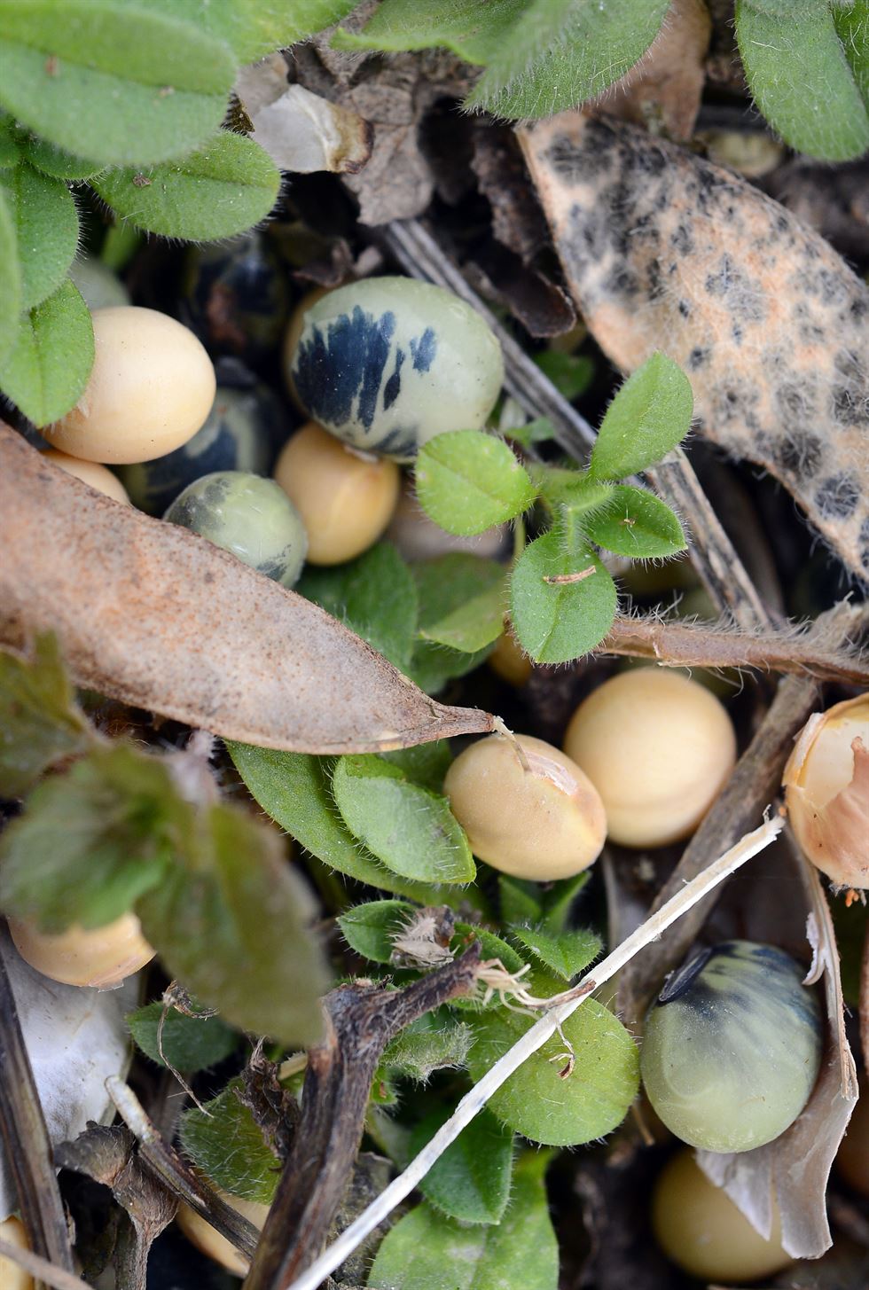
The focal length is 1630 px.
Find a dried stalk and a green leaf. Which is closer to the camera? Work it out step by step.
Dried stalk: pixel (583, 436), depth ≈ 7.3 cm
Green leaf: pixel (241, 927), depth ≈ 5.2 cm
Compare the depths: 5.2 < 7.3
Closer: green leaf
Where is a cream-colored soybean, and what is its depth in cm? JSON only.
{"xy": [653, 754], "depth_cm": 6.8}
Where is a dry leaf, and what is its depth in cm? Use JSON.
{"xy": [301, 122], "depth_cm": 6.8}
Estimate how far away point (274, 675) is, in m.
0.06
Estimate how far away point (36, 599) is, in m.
0.06
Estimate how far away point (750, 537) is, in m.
0.08
